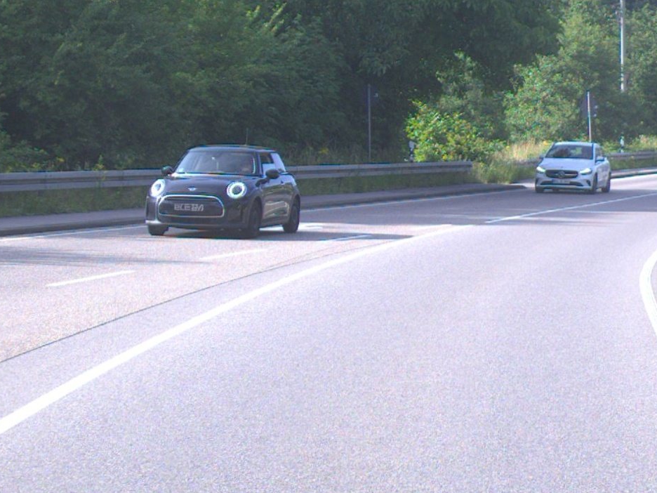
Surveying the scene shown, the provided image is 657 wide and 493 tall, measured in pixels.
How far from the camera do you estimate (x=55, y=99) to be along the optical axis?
45.8 metres

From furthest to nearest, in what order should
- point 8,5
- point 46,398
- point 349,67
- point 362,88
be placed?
point 362,88 > point 349,67 > point 8,5 > point 46,398

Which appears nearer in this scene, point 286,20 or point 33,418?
point 33,418

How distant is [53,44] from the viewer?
46.3m

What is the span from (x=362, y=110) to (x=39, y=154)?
21.7m

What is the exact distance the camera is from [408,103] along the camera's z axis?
232 ft

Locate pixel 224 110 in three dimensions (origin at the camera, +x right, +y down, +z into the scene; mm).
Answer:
(-2286, -2946, 52687)

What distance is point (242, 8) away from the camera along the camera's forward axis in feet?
177

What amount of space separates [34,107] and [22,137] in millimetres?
5098

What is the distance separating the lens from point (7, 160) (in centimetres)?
3968

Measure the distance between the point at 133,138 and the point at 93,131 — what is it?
1824 millimetres

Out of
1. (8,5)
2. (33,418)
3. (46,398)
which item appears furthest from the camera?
(8,5)

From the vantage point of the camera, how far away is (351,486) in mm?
10624

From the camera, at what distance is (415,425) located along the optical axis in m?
12.9

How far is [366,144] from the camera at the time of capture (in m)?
65.3

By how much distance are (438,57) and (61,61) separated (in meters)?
23.8

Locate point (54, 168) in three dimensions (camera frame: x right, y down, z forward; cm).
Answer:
(-473, -133, 4172)

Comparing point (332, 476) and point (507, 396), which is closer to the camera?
point (332, 476)

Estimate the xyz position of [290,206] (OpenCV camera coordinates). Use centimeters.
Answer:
(-59, -63, 3780)

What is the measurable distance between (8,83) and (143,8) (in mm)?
6675

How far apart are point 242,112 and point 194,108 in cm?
705

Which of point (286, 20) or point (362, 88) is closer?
point (286, 20)

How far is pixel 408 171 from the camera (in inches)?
2589
